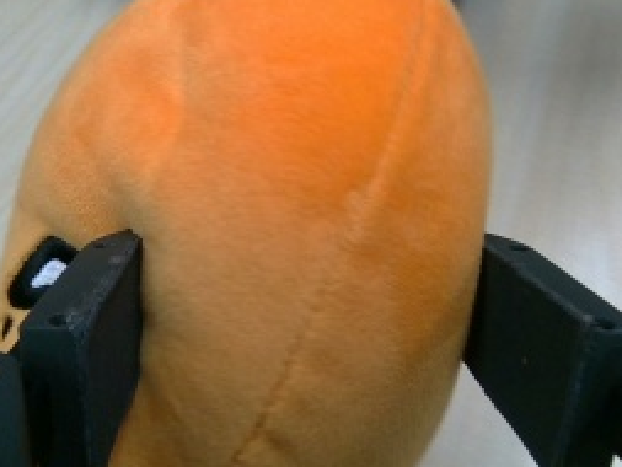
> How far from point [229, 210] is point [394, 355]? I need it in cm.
3.3 cm
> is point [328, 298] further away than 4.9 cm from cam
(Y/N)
Y
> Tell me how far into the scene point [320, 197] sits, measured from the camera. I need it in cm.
7.7 cm
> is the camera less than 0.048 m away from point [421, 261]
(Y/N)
N
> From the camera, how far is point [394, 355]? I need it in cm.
8.1 cm
